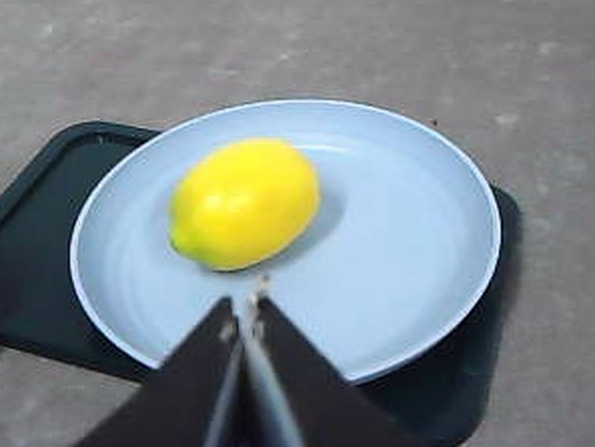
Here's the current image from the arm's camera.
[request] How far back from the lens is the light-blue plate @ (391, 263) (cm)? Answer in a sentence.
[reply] The range from the camera to the light-blue plate @ (391, 263) is 42.2 centimetres.
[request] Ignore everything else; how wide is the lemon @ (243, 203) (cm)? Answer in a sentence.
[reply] The lemon @ (243, 203) is roughly 7.4 centimetres across.
